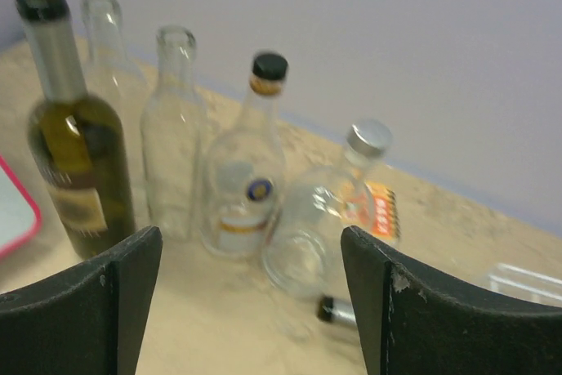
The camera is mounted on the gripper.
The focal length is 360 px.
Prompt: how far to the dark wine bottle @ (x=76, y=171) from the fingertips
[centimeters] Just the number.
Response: 19.9

